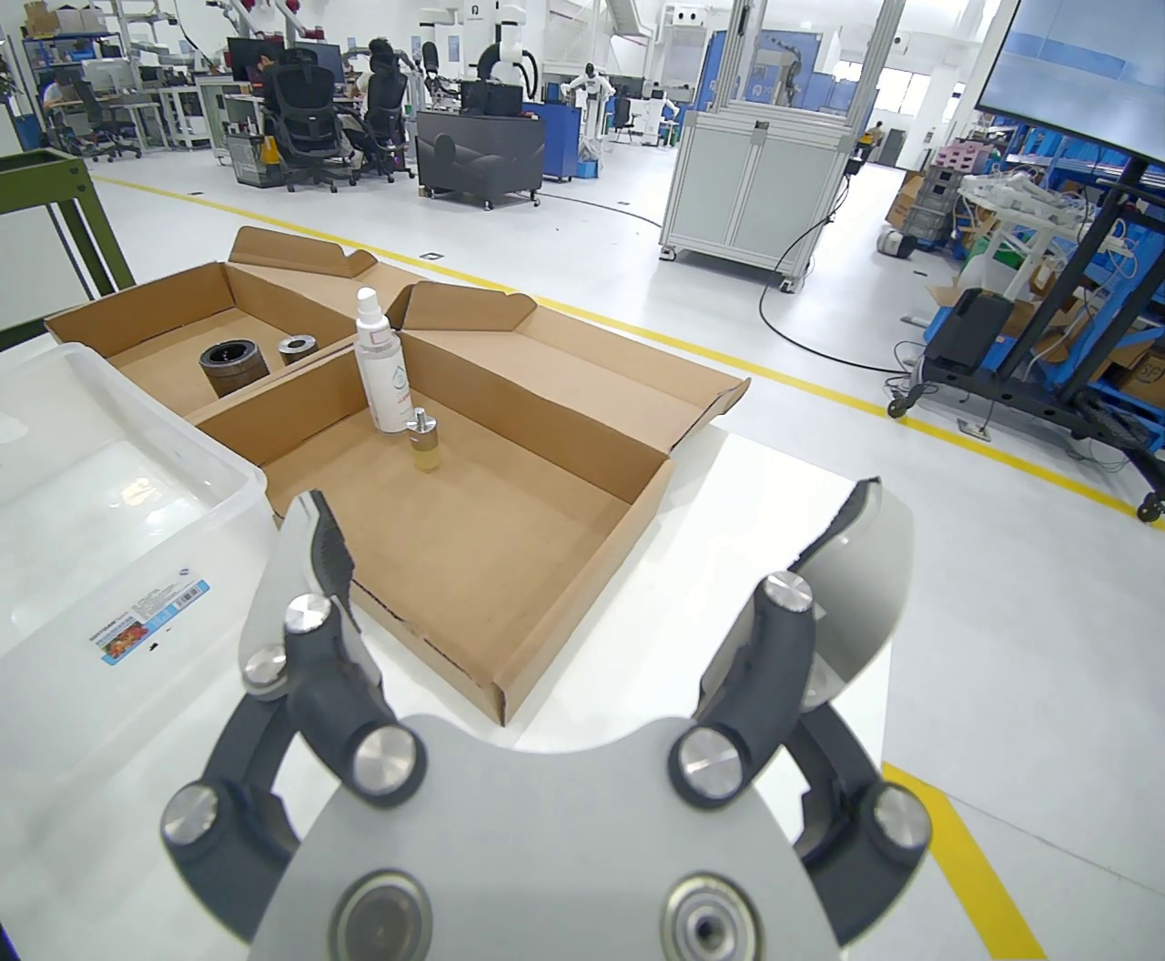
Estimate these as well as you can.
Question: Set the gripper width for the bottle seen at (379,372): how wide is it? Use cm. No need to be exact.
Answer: roughly 4 cm

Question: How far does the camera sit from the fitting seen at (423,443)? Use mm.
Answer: It's roughly 398 mm from the lens.

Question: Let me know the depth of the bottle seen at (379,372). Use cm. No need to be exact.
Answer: It's about 40 cm away.

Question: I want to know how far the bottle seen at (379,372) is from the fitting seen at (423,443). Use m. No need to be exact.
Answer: Approximately 0.08 m.

